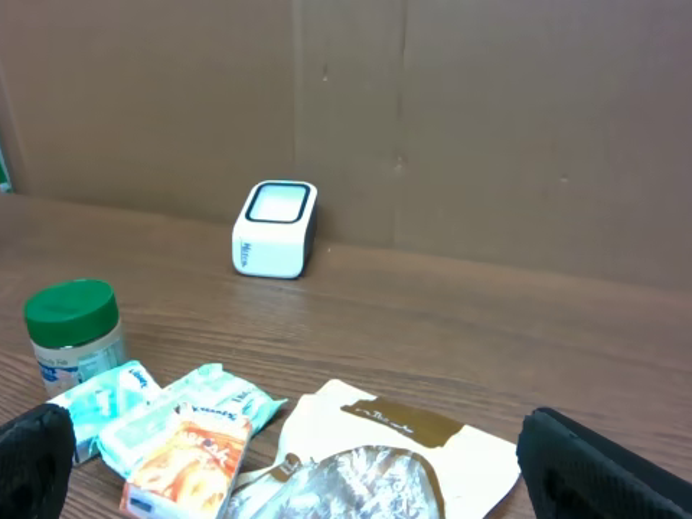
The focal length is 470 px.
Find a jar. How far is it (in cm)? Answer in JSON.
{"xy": [71, 310], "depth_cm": 34.9}
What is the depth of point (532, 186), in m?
0.547
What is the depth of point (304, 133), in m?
0.644
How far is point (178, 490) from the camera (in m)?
0.241
